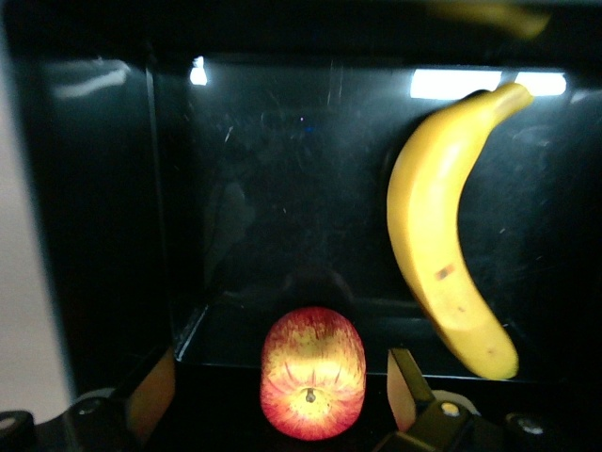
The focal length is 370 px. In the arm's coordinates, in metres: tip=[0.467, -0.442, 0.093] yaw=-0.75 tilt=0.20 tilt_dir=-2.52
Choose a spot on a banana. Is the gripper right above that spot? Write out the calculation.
Banana: pixel (435, 162)
Going straight down, the gripper lands at: (294, 279)
Error right in the picture ≈ 0.079 m
Error up in the picture ≈ 0.084 m
Picture right, in the arm's axes = (cos(yaw), sin(yaw)) = (cos(-0.75), sin(-0.75)) = (0.732, -0.682)
Picture up, in the arm's axes = (-sin(yaw), cos(yaw)) = (0.682, 0.732)
Move = error right * picture right + error up * picture up = 0.079 * (0.732, -0.682) + 0.084 * (0.682, 0.732) = (0.115, 0.008) m
New position = tip + move = (0.467, -0.442) + (0.115, 0.008) = (0.582, -0.434) m
Distance to move = sqrt(0.115^2 + 0.008^2) = 0.115 m
Lined up (within 0.02 m)? 0.115 >= 0.02, so no
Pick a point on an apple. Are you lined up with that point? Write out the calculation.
Apple: pixel (312, 391)
Going straight down, the gripper lands at: (294, 279)
Error right in the picture ≈ 0.013 m
Error up in the picture ≈ -0.045 m
Picture right, in the arm's axes = (cos(yaw), sin(yaw)) = (cos(-0.75), sin(-0.75)) = (0.732, -0.682)
Picture up, in the arm's axes = (-sin(yaw), cos(yaw)) = (0.682, 0.732)
Move = error right * picture right + error up * picture up = 0.013 * (0.732, -0.682) + (-0.045) * (0.682, 0.732) = (-0.021, -0.042) m
New position = tip + move = (0.467, -0.442) + (-0.021, -0.042) = (0.446, -0.484) m
Distance to move = sqrt((-0.021)^2 + (-0.042)^2) = 0.047 m
Lined up (within 0.02 m)? 0.047 >= 0.02, so no
